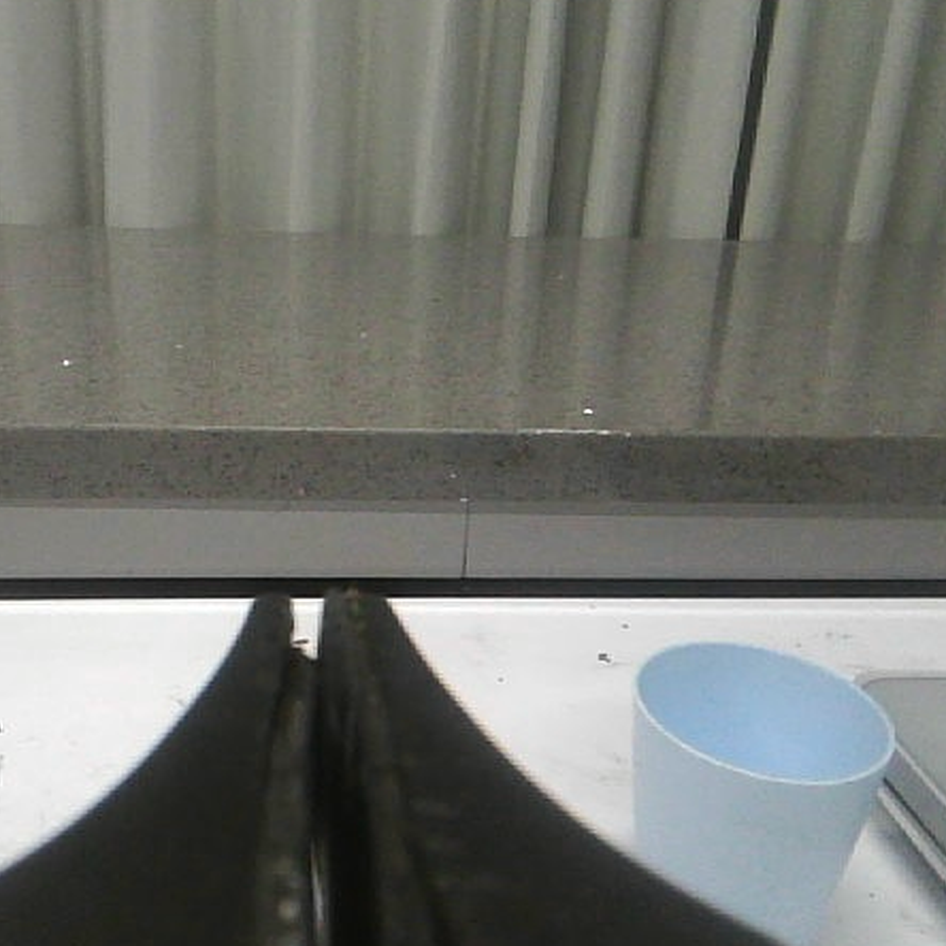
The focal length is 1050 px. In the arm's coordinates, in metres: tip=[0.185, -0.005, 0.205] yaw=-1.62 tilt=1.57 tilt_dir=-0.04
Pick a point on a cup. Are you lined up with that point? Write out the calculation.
Cup: pixel (761, 751)
Where the gripper would land if lowered straight down: below the image
Gap right in the image ≈ 0.158 m
Gap up in the image ≈ 0.204 m
Image right, in the arm's axes = (cos(yaw), sin(yaw)) = (cos(-1.62), sin(-1.62)) = (-0.049, -0.999)
Image up, in the arm's axes = (-sin(yaw), cos(yaw)) = (0.999, -0.049)
Move = gap right × image right + gap up × image up = 0.158 × (-0.049, -0.999) + 0.204 × (0.999, -0.049) = (0.196, -0.168) m
Target = tip + move = (0.185, -0.005) + (0.196, -0.168) = (0.381, -0.173) m
Distance to move = √(0.196² + (-0.168)²) = 0.258 m
Lined up (within 0.02 m)? 0.258 ≥ 0.02, so no
